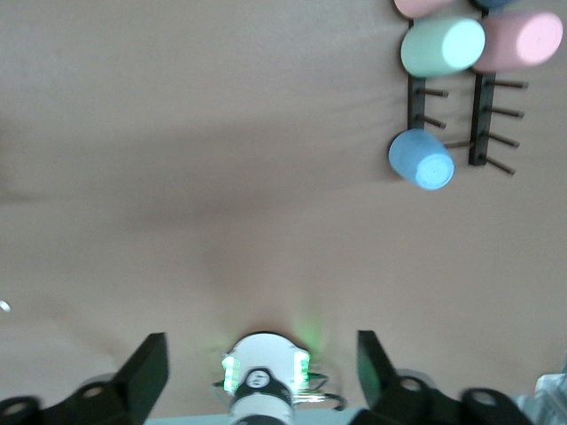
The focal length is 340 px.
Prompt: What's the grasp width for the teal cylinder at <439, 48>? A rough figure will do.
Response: About 7 cm across.

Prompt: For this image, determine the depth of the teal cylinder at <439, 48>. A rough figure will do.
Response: That's 42 cm.

